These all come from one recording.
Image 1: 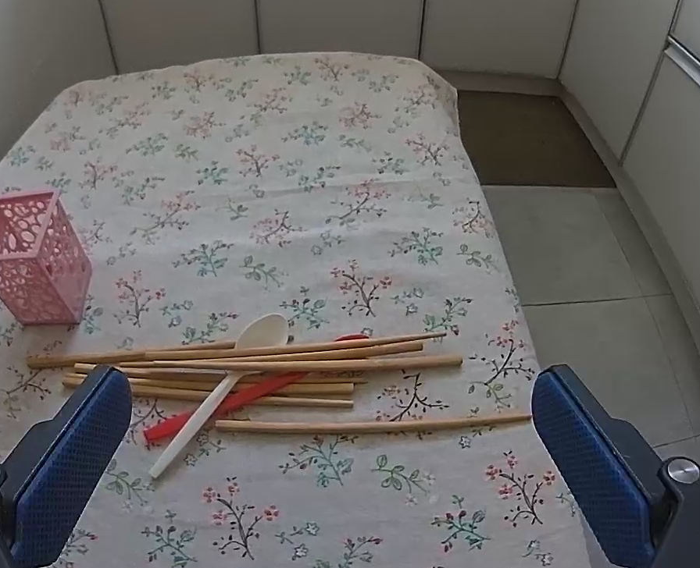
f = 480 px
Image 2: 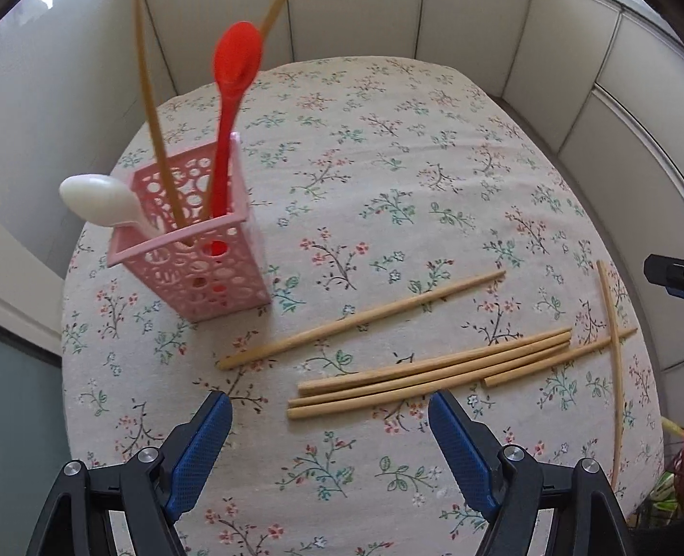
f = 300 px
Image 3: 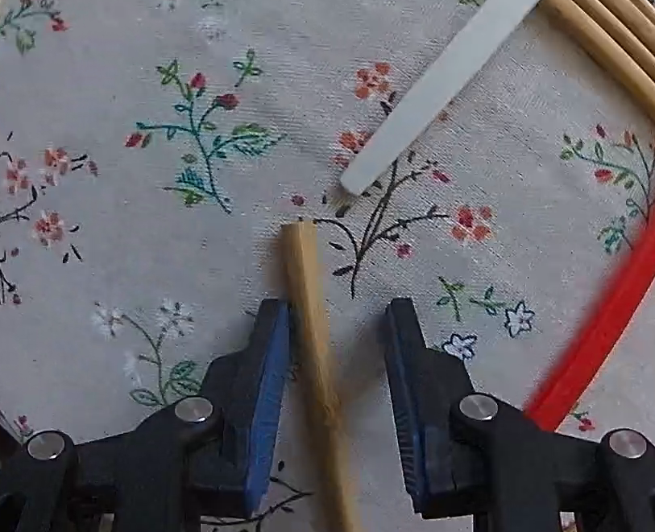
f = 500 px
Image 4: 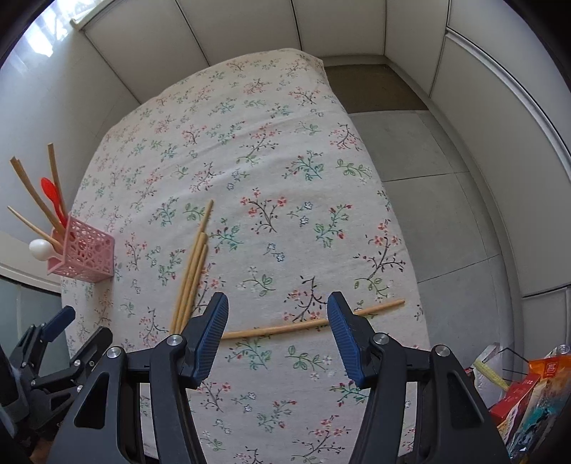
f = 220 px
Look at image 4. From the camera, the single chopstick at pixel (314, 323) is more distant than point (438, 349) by 14.0 cm.
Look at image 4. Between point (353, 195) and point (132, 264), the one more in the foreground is point (353, 195).
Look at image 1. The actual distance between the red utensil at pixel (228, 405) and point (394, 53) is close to 103.0 cm.
